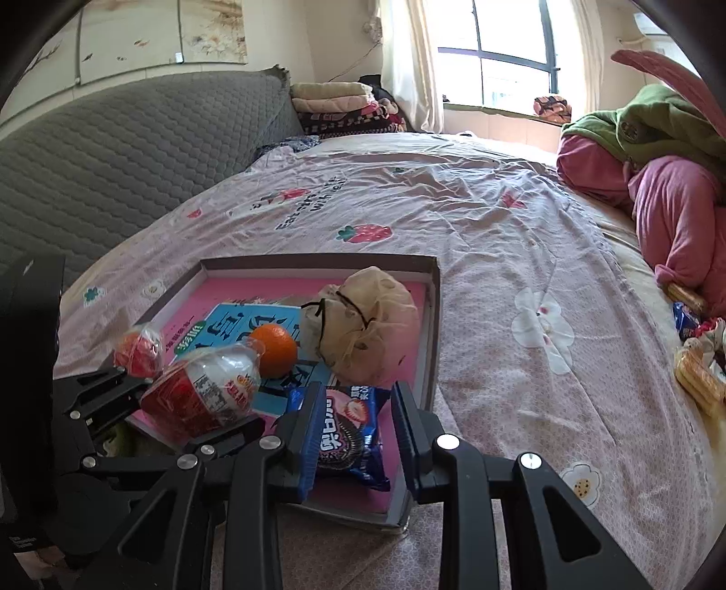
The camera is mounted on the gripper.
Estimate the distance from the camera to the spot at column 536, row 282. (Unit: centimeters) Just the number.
25.5

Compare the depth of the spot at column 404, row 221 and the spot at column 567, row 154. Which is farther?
spot at column 567, row 154

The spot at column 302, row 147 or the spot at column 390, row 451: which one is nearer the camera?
spot at column 390, row 451

